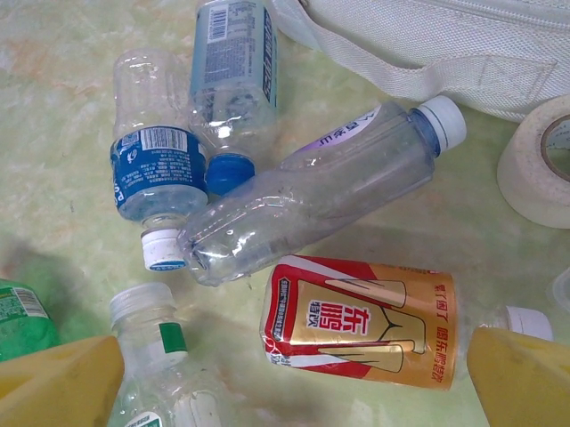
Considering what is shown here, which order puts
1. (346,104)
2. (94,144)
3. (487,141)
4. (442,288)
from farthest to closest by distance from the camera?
(94,144), (346,104), (487,141), (442,288)

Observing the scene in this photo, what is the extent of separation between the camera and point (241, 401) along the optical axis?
221 millimetres

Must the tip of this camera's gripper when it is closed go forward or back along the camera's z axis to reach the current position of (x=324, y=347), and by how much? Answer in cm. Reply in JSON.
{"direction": "forward", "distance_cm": 7.2}

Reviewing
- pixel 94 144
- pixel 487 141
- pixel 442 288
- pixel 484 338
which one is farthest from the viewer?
pixel 94 144

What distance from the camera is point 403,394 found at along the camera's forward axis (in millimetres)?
197

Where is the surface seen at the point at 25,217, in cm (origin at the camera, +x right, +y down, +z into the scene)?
(-24.9, 0.3, 32.5)

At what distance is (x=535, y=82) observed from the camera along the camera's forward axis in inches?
7.22

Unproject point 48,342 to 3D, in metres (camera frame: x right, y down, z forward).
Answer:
(-0.172, 0.092, 0.247)

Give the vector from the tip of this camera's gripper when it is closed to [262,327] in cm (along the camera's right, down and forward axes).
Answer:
(-1.5, 2.2, 8.5)

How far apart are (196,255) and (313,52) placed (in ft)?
0.633

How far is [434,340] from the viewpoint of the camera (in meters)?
0.151

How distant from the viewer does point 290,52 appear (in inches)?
11.54

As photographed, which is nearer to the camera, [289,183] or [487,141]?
[289,183]

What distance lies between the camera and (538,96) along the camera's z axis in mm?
191

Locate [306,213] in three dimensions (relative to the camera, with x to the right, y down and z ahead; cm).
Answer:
(1.1, 0.0, 19.5)

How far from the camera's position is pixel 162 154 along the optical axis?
0.737 feet

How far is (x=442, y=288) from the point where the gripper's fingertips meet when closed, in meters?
0.098

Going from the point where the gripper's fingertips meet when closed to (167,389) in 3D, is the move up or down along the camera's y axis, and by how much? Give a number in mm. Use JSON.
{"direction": "down", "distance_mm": 63}

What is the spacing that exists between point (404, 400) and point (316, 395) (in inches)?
2.02

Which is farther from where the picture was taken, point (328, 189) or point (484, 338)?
point (328, 189)

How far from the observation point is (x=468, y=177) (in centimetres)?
22.2

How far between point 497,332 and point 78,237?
0.318 meters

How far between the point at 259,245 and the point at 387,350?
87mm

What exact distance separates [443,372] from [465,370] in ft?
0.171

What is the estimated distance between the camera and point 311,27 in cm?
23.3

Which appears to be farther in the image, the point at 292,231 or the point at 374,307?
the point at 292,231
